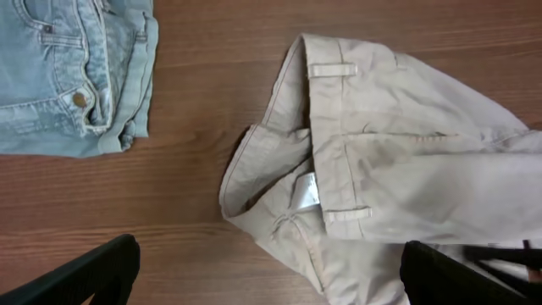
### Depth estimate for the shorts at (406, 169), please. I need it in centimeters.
31.6 cm

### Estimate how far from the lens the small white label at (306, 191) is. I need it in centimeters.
33.0 cm

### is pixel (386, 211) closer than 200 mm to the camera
No

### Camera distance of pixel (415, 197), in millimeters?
313 mm

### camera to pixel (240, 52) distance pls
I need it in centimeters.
36.1 cm

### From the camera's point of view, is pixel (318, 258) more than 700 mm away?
No

